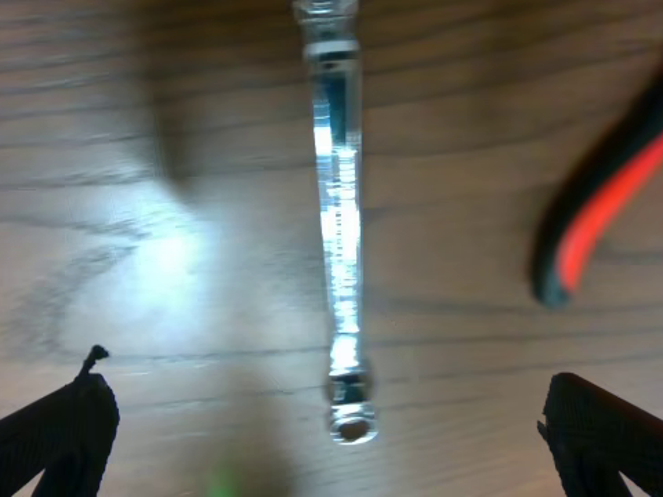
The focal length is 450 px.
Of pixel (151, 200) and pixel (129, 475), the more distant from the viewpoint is pixel (129, 475).
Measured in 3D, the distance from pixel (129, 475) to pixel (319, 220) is 13.8 centimeters.
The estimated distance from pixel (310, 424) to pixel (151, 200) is 11.0 centimeters.
